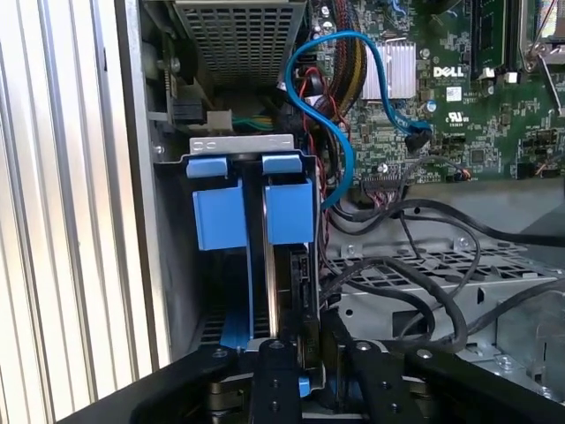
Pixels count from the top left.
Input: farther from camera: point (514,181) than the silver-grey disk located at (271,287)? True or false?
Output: True
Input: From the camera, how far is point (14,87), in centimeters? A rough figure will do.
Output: Roughly 27 cm
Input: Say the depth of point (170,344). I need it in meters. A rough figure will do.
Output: Roughly 0.15 m
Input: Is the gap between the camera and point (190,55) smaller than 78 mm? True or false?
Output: False
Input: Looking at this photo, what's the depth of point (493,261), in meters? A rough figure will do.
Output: Roughly 0.27 m
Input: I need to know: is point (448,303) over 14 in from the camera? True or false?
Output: False
